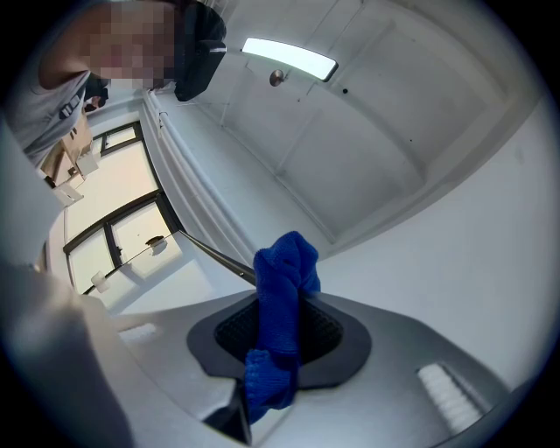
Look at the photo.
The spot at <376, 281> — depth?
0.49 metres

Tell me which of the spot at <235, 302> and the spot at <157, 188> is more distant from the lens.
the spot at <157, 188>

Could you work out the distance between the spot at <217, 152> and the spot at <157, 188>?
1.02 metres

